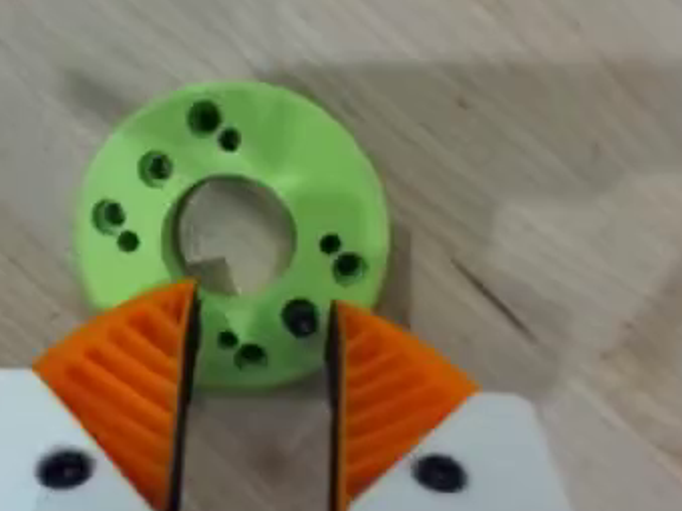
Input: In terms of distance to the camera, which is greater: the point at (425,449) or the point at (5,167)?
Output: the point at (5,167)
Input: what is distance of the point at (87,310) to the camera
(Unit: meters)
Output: 0.225 m
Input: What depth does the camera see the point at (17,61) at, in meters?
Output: 0.217 m
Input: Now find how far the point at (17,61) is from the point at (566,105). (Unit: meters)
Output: 0.166 m
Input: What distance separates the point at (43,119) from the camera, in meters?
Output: 0.219 m
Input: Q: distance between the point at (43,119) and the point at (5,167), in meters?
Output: 0.020 m
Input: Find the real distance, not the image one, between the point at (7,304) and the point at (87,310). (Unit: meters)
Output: 0.026 m
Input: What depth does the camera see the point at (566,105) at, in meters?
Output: 0.230 m
